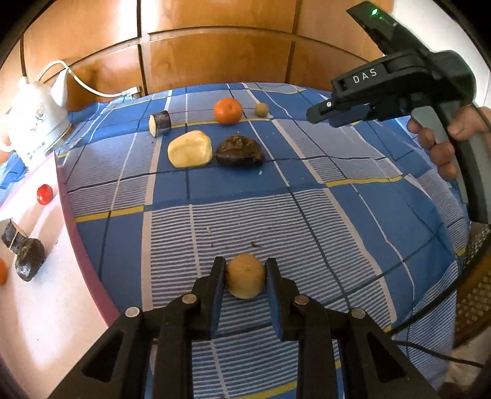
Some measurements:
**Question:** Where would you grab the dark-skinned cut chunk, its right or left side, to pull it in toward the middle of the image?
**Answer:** right

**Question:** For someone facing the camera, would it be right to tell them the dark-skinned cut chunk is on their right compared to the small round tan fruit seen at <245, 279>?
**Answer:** yes

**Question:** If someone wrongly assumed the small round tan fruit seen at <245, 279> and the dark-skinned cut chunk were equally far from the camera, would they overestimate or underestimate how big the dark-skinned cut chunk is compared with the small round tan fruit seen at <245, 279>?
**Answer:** underestimate

